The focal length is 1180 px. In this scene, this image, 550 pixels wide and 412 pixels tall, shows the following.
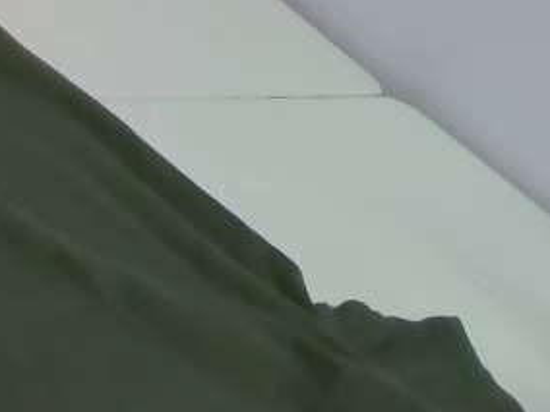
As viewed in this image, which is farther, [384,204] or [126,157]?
[384,204]

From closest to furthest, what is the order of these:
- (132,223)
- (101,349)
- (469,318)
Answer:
(101,349) < (132,223) < (469,318)

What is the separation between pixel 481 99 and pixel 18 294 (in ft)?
1.72

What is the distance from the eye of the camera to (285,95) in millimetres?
777

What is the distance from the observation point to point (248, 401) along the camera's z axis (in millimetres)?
451

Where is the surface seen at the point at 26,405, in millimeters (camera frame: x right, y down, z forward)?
(-82, 66, 384)

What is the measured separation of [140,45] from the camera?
0.71 m

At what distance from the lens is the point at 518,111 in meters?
0.87

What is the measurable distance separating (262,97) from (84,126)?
201 mm

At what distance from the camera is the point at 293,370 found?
482 mm

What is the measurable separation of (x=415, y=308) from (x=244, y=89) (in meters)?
0.21

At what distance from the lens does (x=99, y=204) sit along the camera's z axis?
51.9 centimetres

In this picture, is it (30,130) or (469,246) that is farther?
(469,246)

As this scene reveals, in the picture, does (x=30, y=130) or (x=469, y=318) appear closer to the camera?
(x=30, y=130)

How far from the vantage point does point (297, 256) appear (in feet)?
1.92

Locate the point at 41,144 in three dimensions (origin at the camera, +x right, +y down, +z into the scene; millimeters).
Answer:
(-106, -28, 537)

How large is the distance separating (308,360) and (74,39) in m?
0.27

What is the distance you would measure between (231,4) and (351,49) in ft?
0.37

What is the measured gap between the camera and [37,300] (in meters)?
0.43

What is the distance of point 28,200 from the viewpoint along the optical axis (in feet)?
1.61

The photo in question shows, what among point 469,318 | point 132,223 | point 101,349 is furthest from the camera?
point 469,318

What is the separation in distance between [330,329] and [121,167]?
0.13 metres

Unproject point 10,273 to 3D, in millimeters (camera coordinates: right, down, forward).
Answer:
(-99, 25, 441)
